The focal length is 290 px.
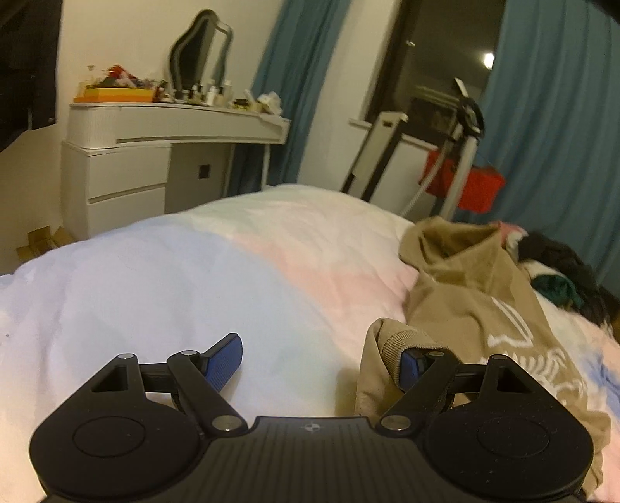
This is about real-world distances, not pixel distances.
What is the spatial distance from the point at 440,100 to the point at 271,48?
110.9cm

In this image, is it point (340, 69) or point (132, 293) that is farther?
point (340, 69)

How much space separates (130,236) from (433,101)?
175.1 centimetres

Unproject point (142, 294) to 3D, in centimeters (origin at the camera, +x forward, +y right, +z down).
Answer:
(22.0, -14.9, 2.1)

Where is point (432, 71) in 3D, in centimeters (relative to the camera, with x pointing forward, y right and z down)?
(134.2, 71.9, -120.8)

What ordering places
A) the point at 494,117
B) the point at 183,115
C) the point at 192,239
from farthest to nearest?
the point at 494,117 → the point at 183,115 → the point at 192,239

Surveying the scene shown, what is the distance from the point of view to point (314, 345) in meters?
0.231

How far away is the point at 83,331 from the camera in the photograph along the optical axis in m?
0.165

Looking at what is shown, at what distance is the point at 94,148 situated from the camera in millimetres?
672

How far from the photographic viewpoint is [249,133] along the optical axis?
131.7 centimetres

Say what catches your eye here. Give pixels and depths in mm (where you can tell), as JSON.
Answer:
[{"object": "bed", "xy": [174, 279], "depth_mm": 249}, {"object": "tan sweatshirt", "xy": [484, 294]}]

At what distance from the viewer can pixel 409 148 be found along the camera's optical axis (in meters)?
1.474

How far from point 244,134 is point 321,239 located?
115.1cm

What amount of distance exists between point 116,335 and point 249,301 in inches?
4.80

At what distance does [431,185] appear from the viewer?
1125 millimetres

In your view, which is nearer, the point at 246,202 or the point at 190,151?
the point at 246,202

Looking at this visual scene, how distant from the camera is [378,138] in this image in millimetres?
1141

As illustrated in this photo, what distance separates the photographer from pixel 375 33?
1.280m
